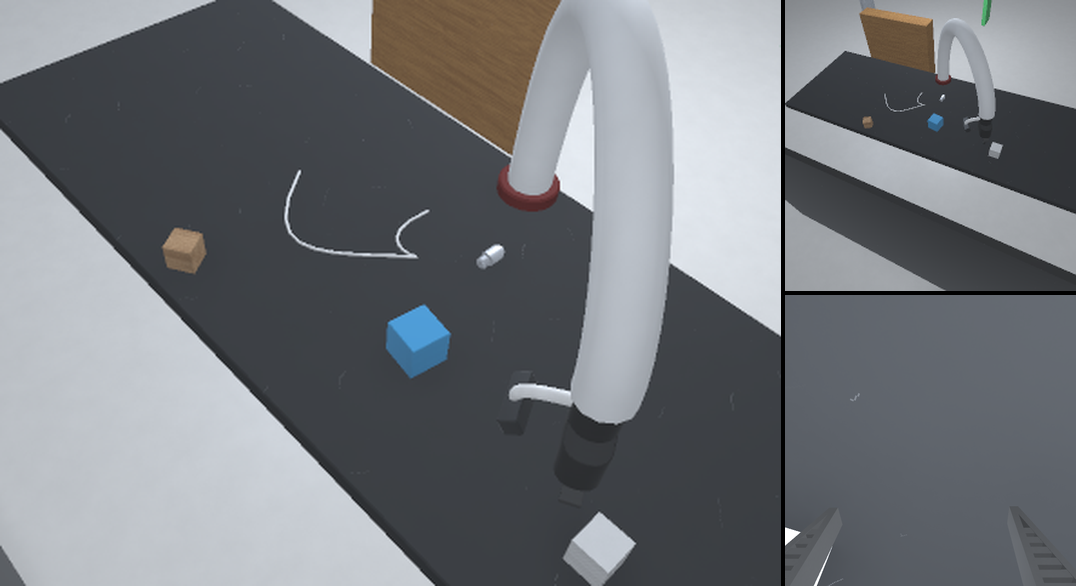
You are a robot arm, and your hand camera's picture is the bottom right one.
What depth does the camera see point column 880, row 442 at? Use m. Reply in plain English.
Depth: 0.101m.

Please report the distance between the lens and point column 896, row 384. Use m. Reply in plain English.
0.090m from the camera.

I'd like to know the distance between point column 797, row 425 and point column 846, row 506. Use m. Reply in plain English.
0.041m or so.

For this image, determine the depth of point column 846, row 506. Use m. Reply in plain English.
That's 0.117m.

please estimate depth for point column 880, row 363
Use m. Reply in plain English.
Close to 0.087m.

